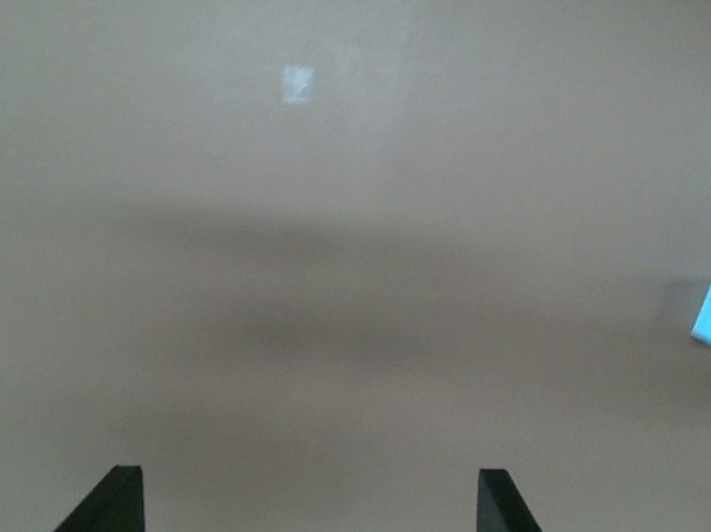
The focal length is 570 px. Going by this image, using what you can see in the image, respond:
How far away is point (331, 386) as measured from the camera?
57.0 cm

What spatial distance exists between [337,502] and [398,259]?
0.890 feet

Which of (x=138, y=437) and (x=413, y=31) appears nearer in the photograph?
(x=413, y=31)

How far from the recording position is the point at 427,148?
519mm

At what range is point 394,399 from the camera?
577 millimetres

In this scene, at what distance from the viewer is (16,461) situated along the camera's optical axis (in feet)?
1.875

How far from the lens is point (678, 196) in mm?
542

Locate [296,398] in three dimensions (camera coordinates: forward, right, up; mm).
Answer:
(571, -60, -133)

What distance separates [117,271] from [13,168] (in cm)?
12.8

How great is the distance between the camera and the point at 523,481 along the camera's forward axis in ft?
1.994

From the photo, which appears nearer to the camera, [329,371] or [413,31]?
[413,31]

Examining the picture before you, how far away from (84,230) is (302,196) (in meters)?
0.204

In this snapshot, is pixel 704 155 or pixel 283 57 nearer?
pixel 283 57

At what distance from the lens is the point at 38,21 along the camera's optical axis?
0.475 metres

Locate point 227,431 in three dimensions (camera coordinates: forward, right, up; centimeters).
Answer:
(57.6, -13.1, -16.9)

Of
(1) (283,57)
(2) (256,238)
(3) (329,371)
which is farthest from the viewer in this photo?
(3) (329,371)

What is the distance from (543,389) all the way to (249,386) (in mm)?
299

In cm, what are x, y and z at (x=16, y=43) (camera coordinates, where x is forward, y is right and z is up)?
(47.9, -29.1, 19.2)

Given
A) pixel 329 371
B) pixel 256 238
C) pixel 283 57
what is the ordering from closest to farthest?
1. pixel 283 57
2. pixel 256 238
3. pixel 329 371

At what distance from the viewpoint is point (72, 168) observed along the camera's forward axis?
50.6 cm

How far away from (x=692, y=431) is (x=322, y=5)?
57.1cm

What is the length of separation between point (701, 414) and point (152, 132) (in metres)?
0.621

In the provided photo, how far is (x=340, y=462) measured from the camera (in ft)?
1.938
